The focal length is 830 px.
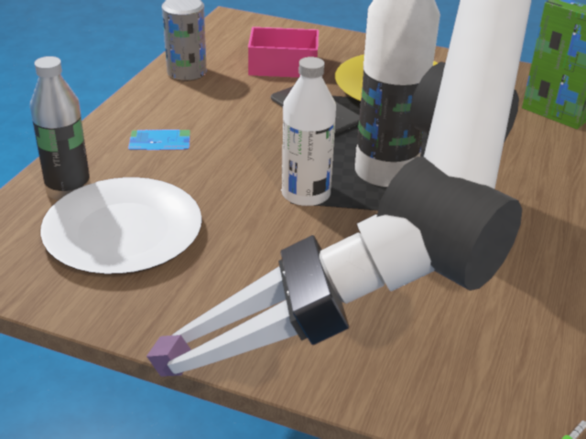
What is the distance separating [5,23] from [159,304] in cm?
244.5

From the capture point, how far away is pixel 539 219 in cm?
108.0

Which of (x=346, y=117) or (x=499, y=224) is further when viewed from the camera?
(x=346, y=117)

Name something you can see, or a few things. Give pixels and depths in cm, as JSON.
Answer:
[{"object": "bin", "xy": [280, 57], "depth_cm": 136.1}, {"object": "can", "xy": [184, 39], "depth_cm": 131.2}]

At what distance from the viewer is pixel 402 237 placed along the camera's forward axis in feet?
2.23

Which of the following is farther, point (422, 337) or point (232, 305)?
point (422, 337)

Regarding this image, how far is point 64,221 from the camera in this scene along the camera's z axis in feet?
3.38

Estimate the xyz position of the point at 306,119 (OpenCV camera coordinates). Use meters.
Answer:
(0.016, -0.122, 1.012)

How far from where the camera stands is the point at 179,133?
1.23 meters

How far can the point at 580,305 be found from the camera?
0.95m

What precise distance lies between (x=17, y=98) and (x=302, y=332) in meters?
2.17

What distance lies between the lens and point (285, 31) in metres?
1.42

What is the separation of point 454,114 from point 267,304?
0.769ft

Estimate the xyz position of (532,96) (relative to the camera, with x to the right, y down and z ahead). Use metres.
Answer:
(0.374, -0.192, 1.293)

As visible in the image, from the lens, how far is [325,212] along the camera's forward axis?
42.49 inches

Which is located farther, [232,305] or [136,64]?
[136,64]

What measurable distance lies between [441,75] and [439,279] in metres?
0.24

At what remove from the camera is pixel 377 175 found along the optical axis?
1122 mm
